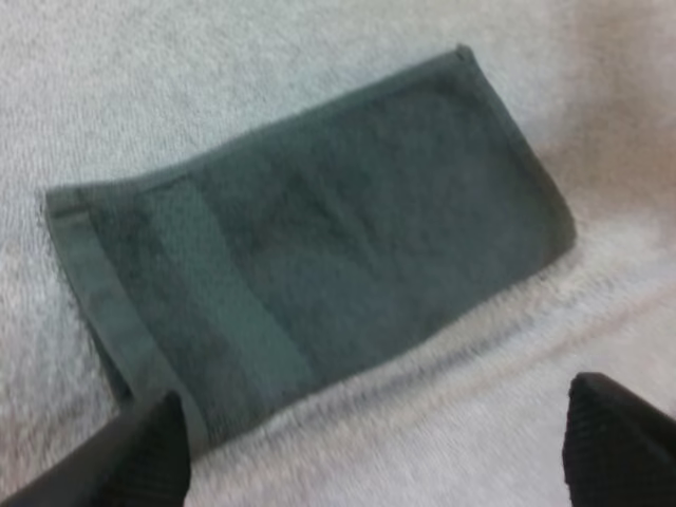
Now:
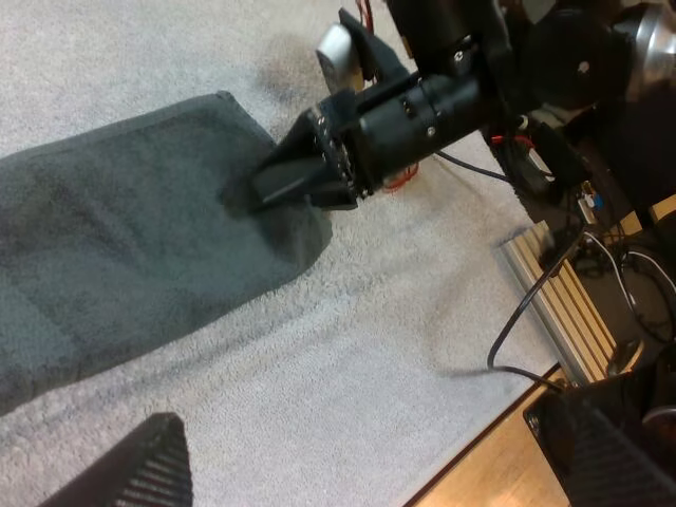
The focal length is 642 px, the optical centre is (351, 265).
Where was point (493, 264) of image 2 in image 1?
out of view
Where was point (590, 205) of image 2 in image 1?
out of view
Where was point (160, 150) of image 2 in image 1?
[394, 124]
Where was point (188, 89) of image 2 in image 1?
[428, 45]
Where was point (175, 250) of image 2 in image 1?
[404, 248]
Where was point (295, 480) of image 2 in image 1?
out of view
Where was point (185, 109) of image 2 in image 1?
[424, 72]
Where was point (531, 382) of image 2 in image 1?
out of view
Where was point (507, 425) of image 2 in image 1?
out of view
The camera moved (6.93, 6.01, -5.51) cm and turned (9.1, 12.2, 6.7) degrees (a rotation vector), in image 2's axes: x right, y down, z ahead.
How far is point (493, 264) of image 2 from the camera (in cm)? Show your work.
In image 1: out of view, so can't triangulate
Depth ~ 63.1 cm
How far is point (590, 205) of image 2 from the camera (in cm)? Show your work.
In image 1: out of view, so can't triangulate
Depth ~ 124.3 cm
